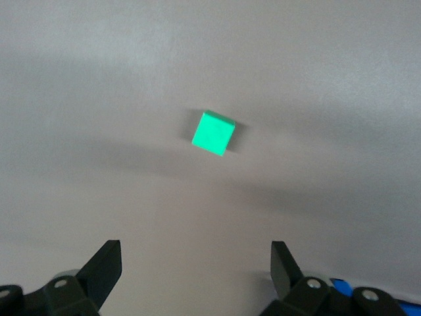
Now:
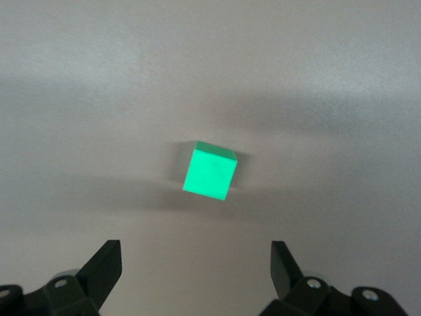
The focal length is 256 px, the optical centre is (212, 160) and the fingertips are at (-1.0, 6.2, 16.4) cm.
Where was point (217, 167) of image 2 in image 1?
[219, 129]
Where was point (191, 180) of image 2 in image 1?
[198, 137]
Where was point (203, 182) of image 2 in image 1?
[207, 139]
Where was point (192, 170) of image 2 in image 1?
[200, 129]
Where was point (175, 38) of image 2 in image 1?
[200, 26]
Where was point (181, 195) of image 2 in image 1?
[189, 153]
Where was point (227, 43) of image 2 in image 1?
[239, 34]
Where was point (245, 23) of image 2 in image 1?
[255, 19]
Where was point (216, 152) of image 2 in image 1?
[220, 118]
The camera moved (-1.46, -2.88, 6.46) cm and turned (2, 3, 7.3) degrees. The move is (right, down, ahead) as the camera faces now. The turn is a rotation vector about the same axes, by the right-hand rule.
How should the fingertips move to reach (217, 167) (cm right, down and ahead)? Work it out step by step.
Match in image 1: (219, 129)
Lens distortion: small
With the camera's turn undone = (219, 129) rotated by (-2, -3, -7.3) degrees = (202, 138)
Disparity in y = 138 - 167 = -29 px
Pixels from centre = 138 - 160 = -22 px
Depth = (focal length * move down - pixels from centre * move ahead) / disparity = (256 * (-2.88) - (-22) * 6.46) / (-29) = (-737.28 - (-142.12)) / (-29) = -595.16 / (-29) = 20.5 cm
Right of the camera = (x - centre x) * depth / focal length = (217 - 212) * 20.5 / 256 = 0.4 cm
Down from the camera = (y - centre y) * depth / focal length = (167 - 160) * 20.5 / 256 = 0.6 cm
Offset = (right, down, depth) - fingertips = (0.4, 0.6, 20.5) - (-1.0, 6.2, 16.4) = (1.4, -5.6, 4.1) cm
Is that point where the fingertips would close? no
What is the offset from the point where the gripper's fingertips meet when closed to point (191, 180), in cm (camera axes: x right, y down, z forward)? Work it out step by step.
Match in image 1: (198, 137)
Lens distortion: small
With the camera's turn undone = (198, 137) rotated by (-2, -3, -7.3) degrees = (182, 149)
Disparity in y = 149 - 180 = -31 px
Pixels from centre = 149 - 160 = -11 px
Depth = (focal length * move down - pixels from centre * move ahead) / disparity = (256 * (-2.88) - (-11) * 6.46) / (-31) = (-737.28 - (-71.06)) / (-31) = -666.22 / (-31) = 21.5 cm
Right of the camera = (x - centre x) * depth / focal length = (191 - 212) * 21.5 / 256 = -1.8 cm
Down from the camera = (y - centre y) * depth / focal length = (180 - 160) * 21.5 / 256 = 1.7 cm
Offset = (right, down, depth) - fingertips = (-1.8, 1.7, 21.5) - (-1.0, 6.2, 16.4) = (-0.8, -4.5, 5.1) cm
Is that point where the fingertips would close? no
